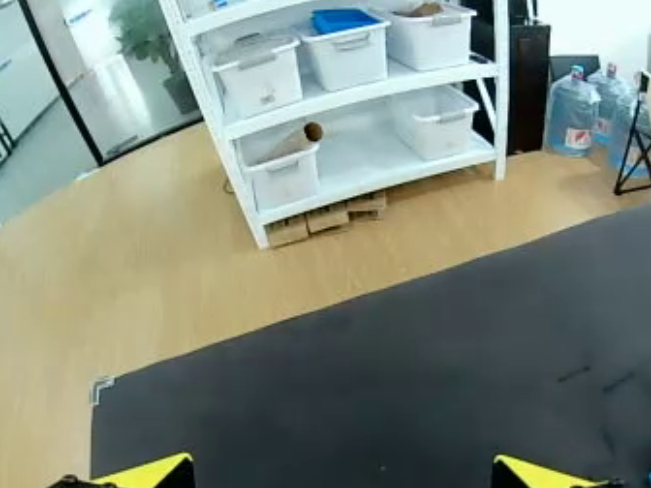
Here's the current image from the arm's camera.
(1) Need depth of point (24, 115) from the camera.
Solution: 2.37 meters
(2) Pick the farther one: point (190, 157) or point (24, 366).
Solution: Point (190, 157)
(3) How far is point (527, 165) from where the picture was taken?
Solution: 1.80 meters
